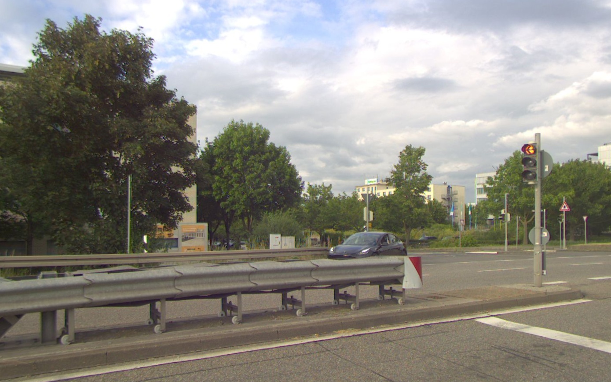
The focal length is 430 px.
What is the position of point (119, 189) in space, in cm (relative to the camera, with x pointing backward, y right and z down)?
(-1584, -693, -7)

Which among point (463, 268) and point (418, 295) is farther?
point (463, 268)

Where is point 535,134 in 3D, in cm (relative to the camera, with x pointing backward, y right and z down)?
(-997, 509, -119)

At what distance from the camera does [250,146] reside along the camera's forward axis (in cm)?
4216

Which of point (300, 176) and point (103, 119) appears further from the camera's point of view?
point (300, 176)

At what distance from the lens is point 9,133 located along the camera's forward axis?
14178 millimetres

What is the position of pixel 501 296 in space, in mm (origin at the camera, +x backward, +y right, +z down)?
(-7849, 3502, 1828)

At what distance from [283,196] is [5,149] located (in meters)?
31.8

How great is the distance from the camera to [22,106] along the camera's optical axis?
1409 cm

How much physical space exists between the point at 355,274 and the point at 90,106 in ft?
40.5

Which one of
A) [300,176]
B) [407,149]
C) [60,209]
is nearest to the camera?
[60,209]

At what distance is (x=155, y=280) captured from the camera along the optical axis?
16.3ft

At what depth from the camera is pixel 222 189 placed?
4217cm

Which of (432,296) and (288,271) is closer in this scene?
(288,271)

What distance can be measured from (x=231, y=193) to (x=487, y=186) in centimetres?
3093

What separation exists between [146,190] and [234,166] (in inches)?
1176

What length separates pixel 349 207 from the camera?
66.8m

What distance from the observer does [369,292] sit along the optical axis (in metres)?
9.45

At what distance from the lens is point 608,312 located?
24.1ft

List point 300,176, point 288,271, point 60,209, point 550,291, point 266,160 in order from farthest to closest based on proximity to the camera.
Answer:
point 300,176
point 266,160
point 60,209
point 550,291
point 288,271

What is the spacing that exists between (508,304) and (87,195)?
48.2 feet

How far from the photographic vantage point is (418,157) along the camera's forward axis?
59.3 m

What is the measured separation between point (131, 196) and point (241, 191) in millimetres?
26525
